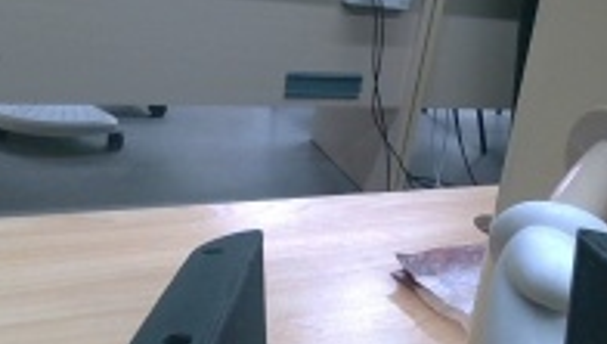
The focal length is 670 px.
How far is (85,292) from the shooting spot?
1.439 feet

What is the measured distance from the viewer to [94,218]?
0.53m

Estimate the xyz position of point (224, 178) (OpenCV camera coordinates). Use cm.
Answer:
(-23.0, 2.3, 202.8)

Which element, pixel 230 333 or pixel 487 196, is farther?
pixel 487 196

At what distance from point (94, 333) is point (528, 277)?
34.5cm

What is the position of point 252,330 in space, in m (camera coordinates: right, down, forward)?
(-0.007, 0.021, 0.090)

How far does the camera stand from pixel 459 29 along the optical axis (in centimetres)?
180.3

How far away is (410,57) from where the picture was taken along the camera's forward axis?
1783 millimetres

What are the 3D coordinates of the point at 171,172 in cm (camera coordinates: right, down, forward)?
(-37.9, 0.5, 200.6)

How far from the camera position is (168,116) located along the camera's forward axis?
7.849ft

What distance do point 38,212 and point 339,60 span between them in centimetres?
82.9

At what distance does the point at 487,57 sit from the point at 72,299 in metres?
1.64

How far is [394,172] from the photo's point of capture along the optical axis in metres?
1.90

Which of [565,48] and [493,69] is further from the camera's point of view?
[493,69]

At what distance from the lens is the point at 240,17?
1.58 m

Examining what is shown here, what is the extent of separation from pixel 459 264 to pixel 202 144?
1767 mm

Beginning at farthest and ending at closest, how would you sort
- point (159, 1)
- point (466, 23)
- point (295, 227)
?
point (466, 23)
point (159, 1)
point (295, 227)

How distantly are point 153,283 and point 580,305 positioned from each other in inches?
15.57

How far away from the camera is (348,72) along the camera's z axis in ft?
5.72

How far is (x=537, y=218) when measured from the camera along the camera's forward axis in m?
0.13

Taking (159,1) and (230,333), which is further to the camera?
(159,1)

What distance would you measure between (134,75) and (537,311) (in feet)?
4.98

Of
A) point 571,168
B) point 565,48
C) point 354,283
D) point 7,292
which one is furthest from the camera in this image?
point 354,283
